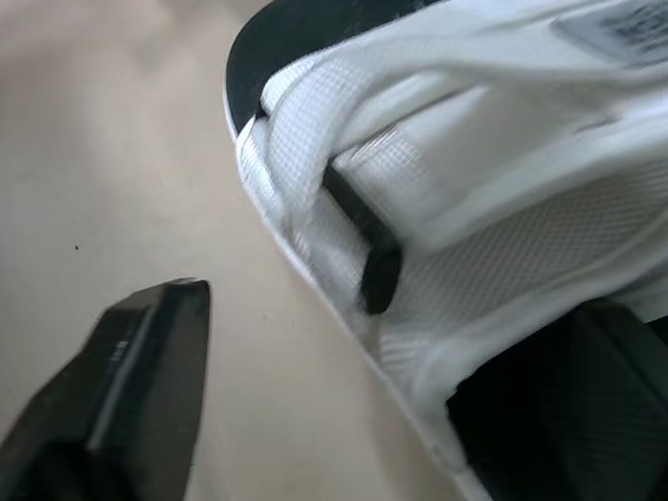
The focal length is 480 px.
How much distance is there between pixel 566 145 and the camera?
7.6 cm

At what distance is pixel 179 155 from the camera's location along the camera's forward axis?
0.166 metres

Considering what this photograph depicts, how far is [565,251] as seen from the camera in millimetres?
78

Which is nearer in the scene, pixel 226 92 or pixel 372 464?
pixel 372 464

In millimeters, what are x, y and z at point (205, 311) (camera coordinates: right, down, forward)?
(-24, 11, 87)

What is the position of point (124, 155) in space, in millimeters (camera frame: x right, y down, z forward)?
(-79, -36, 174)

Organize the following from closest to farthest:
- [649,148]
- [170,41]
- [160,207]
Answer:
[649,148] < [160,207] < [170,41]

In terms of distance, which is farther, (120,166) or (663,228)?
(120,166)

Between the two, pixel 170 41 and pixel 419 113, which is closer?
pixel 419 113

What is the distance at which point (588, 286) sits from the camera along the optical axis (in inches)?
3.03

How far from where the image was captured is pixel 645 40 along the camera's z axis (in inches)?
3.31

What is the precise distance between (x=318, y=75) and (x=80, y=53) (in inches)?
7.45

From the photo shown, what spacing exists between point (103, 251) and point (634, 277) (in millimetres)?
146

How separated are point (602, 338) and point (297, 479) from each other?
0.059 m

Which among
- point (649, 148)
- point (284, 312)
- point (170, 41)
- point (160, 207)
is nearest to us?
point (649, 148)

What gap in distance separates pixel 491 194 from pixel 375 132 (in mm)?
21

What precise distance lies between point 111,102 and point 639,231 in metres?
0.191

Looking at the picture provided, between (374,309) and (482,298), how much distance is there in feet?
0.057

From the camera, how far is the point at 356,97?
7.9 centimetres

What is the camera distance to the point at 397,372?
7.8cm

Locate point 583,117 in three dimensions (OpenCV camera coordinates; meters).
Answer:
(0.041, -0.022, 0.078)

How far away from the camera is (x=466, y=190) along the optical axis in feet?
0.252

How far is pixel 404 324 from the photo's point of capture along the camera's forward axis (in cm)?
7.9
